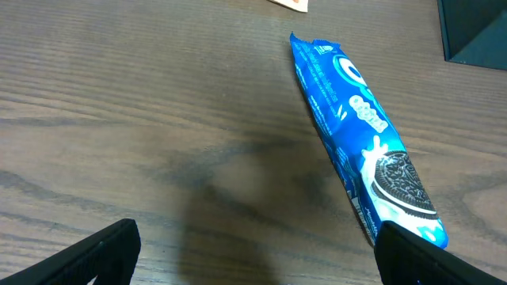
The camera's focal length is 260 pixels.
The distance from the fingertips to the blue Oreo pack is 10.2 centimetres.
